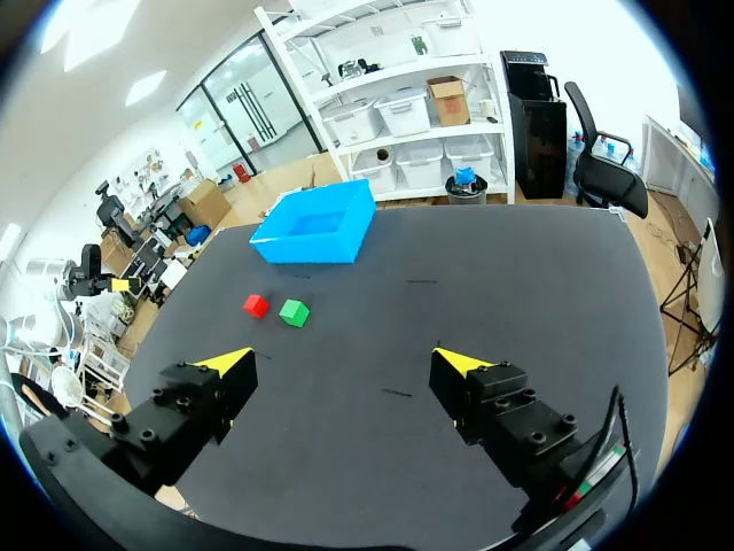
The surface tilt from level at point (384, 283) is 0 degrees.
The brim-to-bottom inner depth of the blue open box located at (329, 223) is 70 millimeters.
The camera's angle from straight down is 45 degrees.
